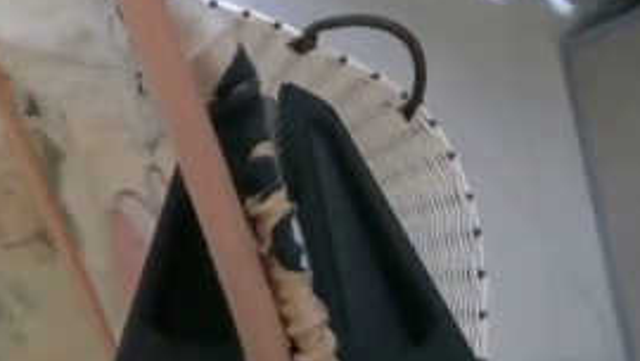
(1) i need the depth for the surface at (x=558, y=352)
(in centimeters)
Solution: 147 cm
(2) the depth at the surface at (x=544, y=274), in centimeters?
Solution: 150 cm
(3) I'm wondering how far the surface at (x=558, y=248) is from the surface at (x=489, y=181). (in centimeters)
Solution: 18 cm
